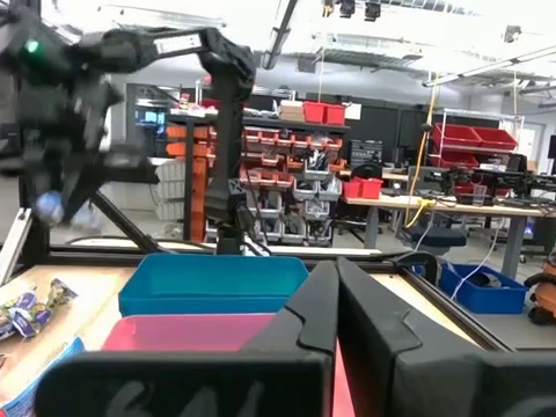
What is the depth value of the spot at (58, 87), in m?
0.427 m

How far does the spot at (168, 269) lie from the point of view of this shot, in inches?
23.4 in

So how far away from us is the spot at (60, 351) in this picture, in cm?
43.4 cm

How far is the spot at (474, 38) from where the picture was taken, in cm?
417.3 cm

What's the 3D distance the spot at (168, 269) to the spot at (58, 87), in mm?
293 mm

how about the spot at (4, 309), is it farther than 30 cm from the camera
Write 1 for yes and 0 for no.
1

